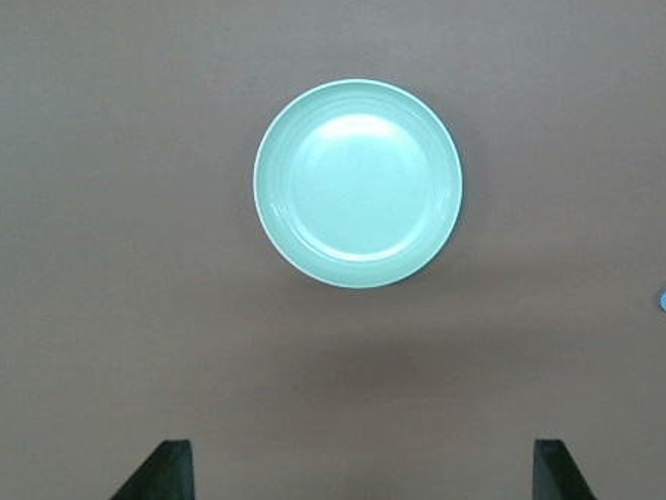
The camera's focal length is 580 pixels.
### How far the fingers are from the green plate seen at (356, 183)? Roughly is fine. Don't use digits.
Sixteen inches

